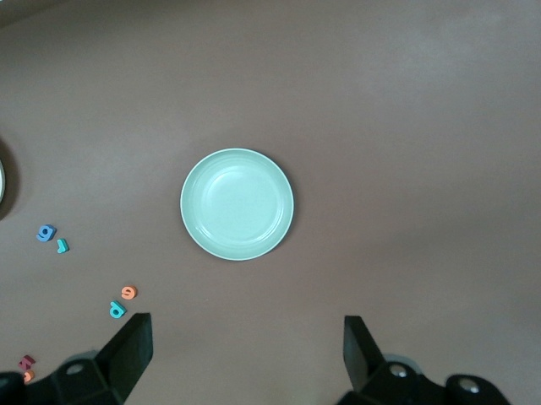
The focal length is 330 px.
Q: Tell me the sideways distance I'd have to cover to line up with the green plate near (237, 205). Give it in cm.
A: Should be 4.8 cm to the left.
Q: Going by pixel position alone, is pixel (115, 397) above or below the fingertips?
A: In the frame, pixel (115, 397) is below the fingertips.
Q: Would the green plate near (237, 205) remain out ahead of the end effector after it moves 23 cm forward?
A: Yes
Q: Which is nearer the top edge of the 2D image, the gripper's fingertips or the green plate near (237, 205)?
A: The green plate near (237, 205) is closer to the top edge than the gripper's fingertips.
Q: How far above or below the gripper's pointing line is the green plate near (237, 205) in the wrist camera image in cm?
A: I'd say 0.7 cm up.
